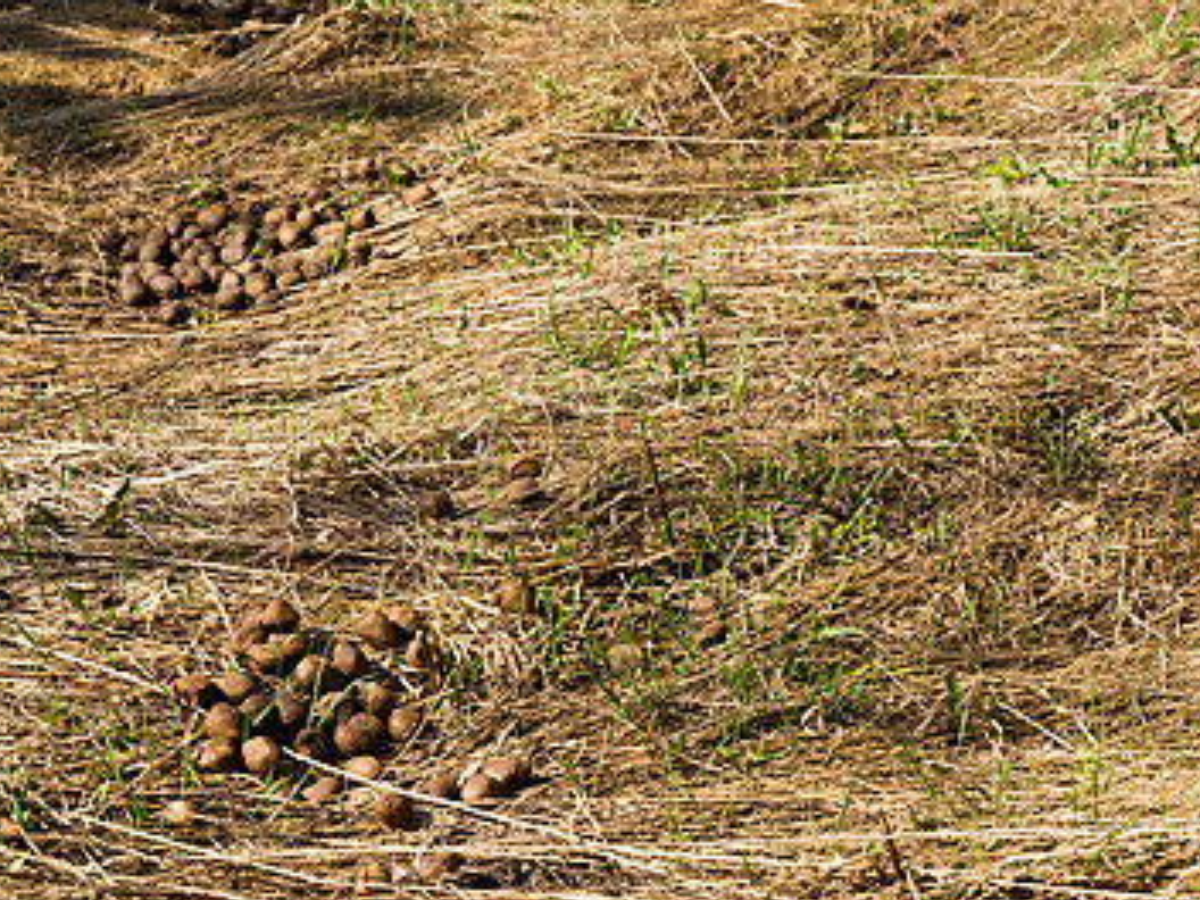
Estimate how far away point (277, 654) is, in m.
2.93
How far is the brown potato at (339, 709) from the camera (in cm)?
287.1
